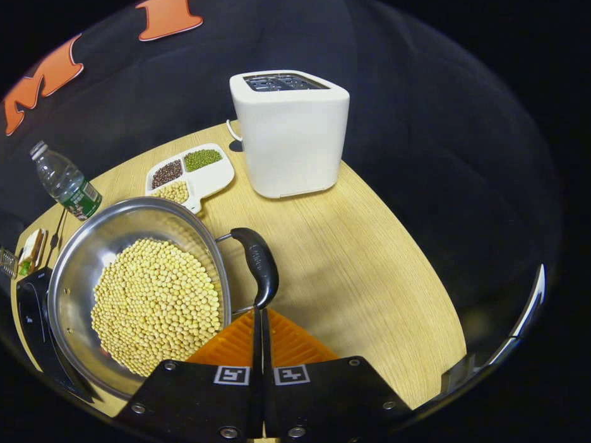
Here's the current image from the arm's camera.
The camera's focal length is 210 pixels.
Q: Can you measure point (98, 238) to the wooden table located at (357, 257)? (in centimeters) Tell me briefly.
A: Going straight from point (98, 238) to the wooden table located at (357, 257) covers 33.4 cm.
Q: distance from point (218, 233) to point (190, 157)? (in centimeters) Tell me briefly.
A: Measured point to point, point (218, 233) and point (190, 157) are 20.0 cm apart.
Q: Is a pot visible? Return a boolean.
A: true
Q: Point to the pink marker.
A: The camera can't see the pink marker from here.
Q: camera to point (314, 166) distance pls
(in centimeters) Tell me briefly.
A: Seen from the camera, point (314, 166) lies at a depth of 21.6 cm.
